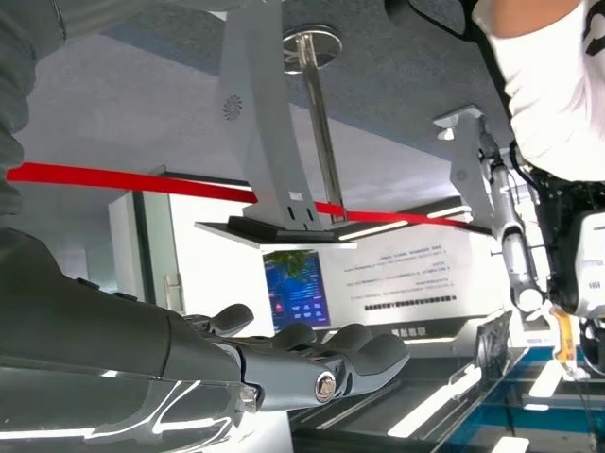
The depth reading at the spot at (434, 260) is 8.64 m.
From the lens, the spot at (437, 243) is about 8.61 m away.
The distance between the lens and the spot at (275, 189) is 1.37 m.
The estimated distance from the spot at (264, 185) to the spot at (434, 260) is 7.83 m.
